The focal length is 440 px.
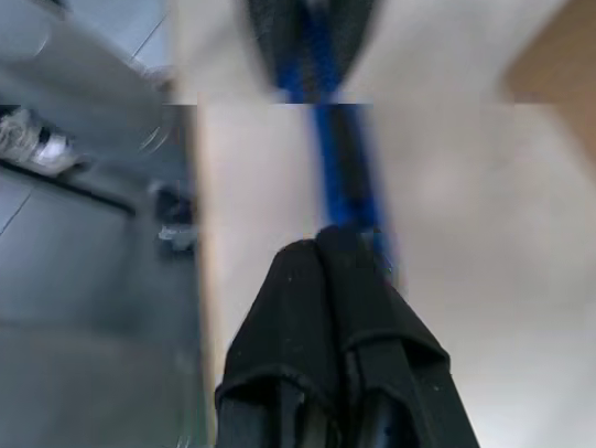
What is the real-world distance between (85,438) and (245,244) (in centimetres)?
20.0

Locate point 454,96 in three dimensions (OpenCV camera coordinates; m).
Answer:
(0.049, -0.040, 0.135)

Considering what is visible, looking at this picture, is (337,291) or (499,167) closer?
(337,291)

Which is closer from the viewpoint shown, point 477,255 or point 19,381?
point 477,255

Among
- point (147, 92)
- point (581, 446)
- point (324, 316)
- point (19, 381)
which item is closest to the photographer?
point (324, 316)

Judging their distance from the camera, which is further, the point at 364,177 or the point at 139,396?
the point at 139,396

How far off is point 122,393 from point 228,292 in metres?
0.200

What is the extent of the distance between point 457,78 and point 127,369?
26.1 cm

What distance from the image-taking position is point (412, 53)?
5.38 inches

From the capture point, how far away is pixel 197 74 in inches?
5.34

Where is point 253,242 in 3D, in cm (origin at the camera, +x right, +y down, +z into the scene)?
(-1.3, 0.5, 12.3)

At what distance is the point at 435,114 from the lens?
0.434 ft

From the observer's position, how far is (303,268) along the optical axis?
73 millimetres

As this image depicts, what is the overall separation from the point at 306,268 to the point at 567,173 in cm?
10.1

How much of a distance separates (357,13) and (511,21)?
80mm

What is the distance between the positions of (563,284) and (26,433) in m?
0.252

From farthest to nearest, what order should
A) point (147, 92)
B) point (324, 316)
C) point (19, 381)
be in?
point (147, 92) > point (19, 381) > point (324, 316)

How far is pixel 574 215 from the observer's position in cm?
12.7

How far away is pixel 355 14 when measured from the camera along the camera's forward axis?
0.096 meters

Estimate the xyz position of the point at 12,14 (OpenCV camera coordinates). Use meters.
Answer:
(-0.193, -0.141, 0.286)

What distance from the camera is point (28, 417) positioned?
0.223 meters

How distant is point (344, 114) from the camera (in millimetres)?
120

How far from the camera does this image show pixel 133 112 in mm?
385
